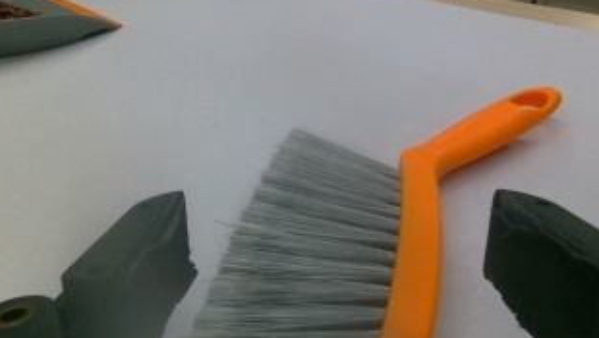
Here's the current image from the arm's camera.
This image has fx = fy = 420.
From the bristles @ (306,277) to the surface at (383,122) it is 11 cm.
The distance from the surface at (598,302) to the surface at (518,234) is 2 cm.
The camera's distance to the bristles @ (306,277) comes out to 16 cm.
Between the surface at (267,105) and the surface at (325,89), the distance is 4 cm.
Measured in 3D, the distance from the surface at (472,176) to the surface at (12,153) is 24 cm.
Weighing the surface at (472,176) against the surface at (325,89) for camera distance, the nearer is the surface at (472,176).
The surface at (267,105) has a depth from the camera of 26 cm.
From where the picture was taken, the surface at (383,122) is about 24 cm away.
